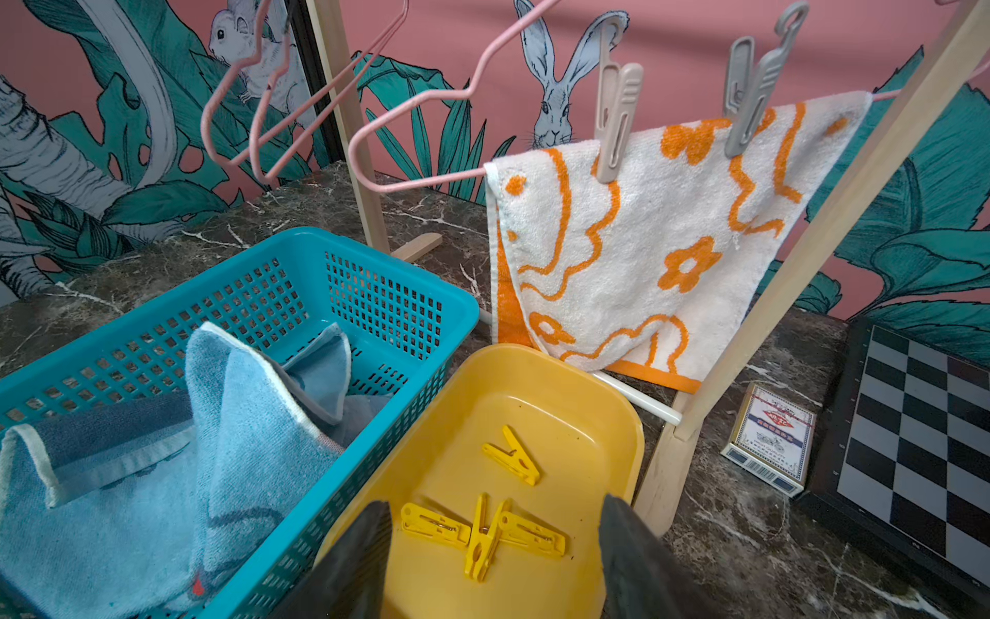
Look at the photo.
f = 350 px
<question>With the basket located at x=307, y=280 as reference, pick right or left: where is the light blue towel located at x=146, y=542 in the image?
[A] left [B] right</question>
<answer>A</answer>
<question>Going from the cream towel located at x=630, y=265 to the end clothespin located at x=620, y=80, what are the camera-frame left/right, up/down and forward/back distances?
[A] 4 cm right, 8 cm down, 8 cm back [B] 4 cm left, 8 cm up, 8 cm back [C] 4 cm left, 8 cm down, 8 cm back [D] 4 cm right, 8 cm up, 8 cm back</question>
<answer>B</answer>
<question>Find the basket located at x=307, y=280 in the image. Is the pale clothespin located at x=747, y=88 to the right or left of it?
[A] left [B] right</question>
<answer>B</answer>
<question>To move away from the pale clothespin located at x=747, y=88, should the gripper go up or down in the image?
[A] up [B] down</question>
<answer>B</answer>
